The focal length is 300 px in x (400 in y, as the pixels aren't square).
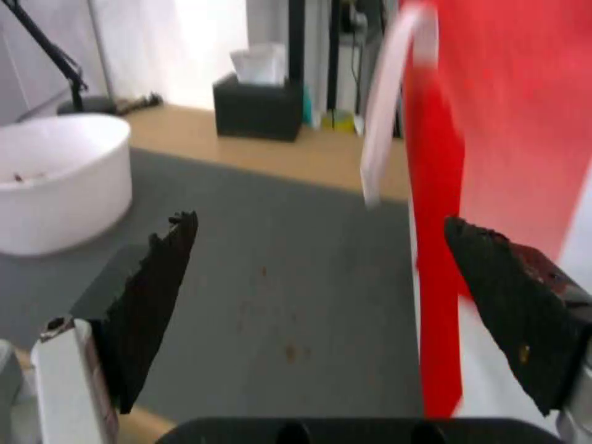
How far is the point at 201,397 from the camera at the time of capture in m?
0.30

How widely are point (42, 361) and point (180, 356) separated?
11.63 inches

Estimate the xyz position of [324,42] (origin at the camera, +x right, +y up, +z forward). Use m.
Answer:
(0.129, 0.633, 1.433)

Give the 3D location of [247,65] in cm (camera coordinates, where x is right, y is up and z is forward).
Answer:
(-12.2, 28.4, 73.9)

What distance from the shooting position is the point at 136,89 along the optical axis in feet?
3.33

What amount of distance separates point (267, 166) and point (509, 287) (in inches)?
23.29

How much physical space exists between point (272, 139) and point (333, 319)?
46.4cm

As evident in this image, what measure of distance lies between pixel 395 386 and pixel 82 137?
0.60m

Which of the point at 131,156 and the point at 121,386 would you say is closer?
the point at 121,386

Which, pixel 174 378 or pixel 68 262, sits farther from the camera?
pixel 68 262

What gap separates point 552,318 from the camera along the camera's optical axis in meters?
0.08

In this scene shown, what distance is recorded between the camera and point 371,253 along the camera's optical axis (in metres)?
0.46

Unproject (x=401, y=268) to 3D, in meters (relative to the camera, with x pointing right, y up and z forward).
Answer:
(0.151, -0.054, 0.435)

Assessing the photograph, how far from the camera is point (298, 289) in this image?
1.333 ft

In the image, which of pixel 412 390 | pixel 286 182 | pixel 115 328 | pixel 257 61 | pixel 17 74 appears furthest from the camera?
pixel 17 74

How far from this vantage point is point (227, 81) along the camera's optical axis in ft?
2.51

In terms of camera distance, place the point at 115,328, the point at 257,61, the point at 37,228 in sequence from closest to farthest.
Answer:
1. the point at 115,328
2. the point at 37,228
3. the point at 257,61

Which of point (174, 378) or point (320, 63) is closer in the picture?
point (174, 378)

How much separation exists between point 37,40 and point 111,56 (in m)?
0.24

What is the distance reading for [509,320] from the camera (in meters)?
0.09

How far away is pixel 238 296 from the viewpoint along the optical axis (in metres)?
0.40

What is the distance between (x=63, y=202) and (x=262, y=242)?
27.2 cm

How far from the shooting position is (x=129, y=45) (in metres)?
0.97
